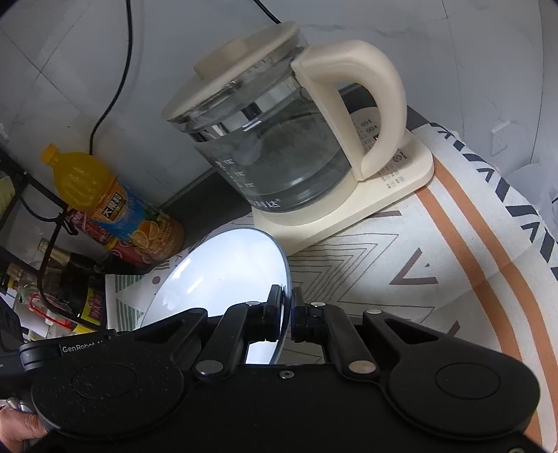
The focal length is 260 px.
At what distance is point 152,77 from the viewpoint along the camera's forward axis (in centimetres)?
27.4

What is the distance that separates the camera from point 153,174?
1.276 feet

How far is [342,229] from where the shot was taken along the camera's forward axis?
0.278 meters

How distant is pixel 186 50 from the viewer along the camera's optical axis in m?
0.261

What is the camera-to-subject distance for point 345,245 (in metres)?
0.265

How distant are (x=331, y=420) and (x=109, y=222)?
394 mm

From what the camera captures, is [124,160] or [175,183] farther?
[175,183]

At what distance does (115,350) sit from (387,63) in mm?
207

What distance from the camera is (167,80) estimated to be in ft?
0.935

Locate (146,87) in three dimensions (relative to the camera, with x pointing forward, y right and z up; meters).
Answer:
(0.283, -0.194, 0.196)

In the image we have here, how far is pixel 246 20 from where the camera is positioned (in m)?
0.249

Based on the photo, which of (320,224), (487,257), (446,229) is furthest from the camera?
(320,224)

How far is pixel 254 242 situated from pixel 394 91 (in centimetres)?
15.1

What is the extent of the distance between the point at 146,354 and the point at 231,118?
0.562 feet

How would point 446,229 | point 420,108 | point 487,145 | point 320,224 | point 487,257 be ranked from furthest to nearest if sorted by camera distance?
point 487,145 → point 420,108 → point 320,224 → point 446,229 → point 487,257

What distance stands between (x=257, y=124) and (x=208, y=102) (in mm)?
42

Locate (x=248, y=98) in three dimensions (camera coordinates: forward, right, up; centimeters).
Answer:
(17.0, -2.8, 9.5)

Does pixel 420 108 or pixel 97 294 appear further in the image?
pixel 420 108

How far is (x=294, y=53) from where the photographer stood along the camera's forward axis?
6.28 inches

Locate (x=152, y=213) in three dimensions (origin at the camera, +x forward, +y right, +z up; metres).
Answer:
(0.374, -0.214, 0.025)

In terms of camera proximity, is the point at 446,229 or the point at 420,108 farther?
the point at 420,108

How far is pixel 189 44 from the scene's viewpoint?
0.256 m

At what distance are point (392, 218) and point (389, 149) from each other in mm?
78
